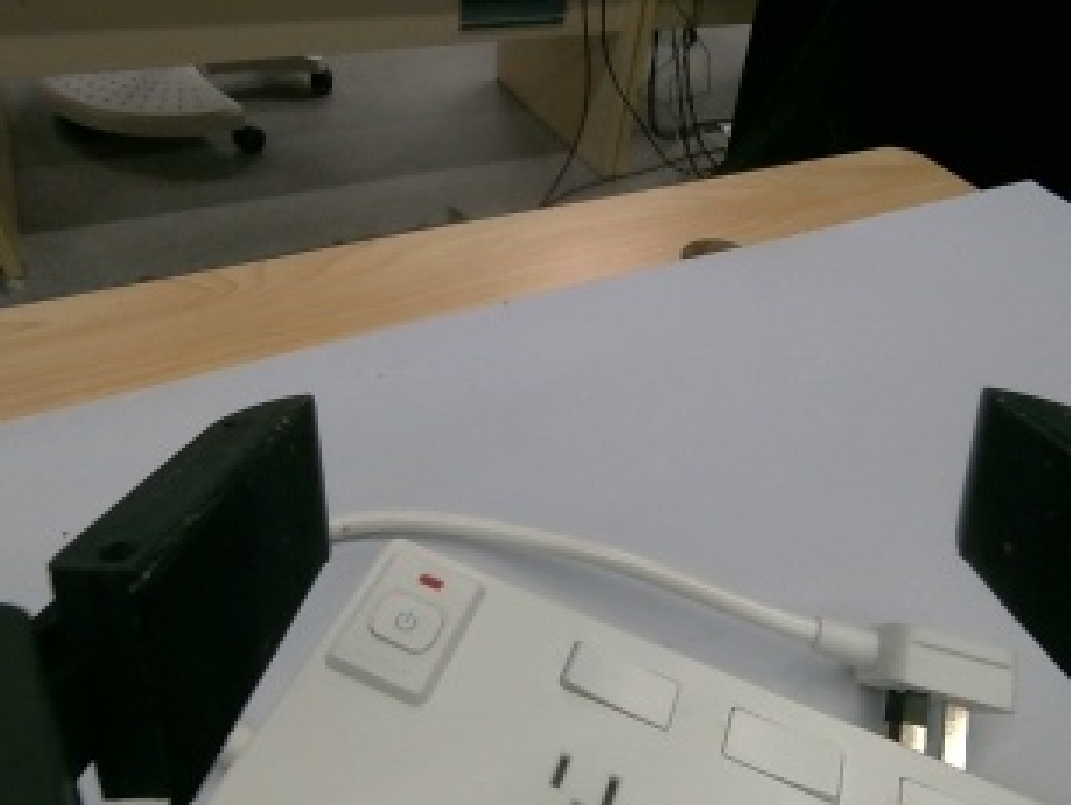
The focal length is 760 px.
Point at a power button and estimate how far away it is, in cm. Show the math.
Position in the image: (404, 621)
Opposite edges: (379, 608), (436, 636)
Span in the image = √((436 - 379)² + (636 - 608)²) = 64 px
Actual span ≈ 1.7 cm
Distance from the camera = focal length × actual span / span in the image = 760 × 1.7 / 64 = 20.2 cm
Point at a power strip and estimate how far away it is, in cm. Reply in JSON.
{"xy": [474, 698], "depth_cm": 19.2}
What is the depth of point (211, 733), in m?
0.073
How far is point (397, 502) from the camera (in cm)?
26.3
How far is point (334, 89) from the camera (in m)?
1.941
